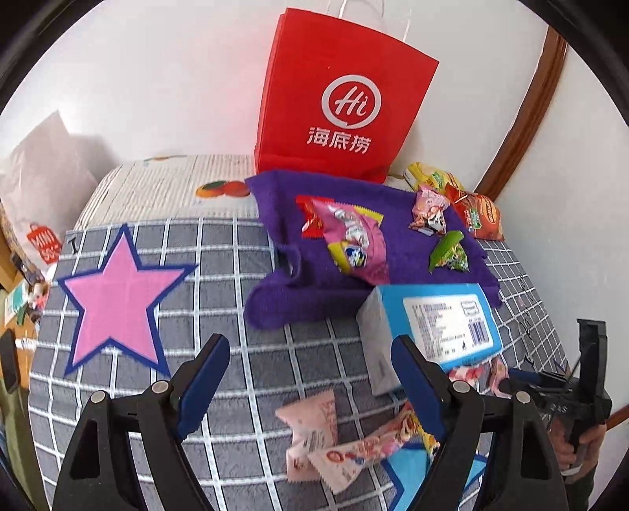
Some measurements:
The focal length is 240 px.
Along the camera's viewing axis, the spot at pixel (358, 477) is 14 cm out.
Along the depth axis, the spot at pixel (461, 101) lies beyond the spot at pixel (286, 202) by 6 cm.
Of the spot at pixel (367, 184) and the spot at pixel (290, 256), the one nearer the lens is the spot at pixel (290, 256).
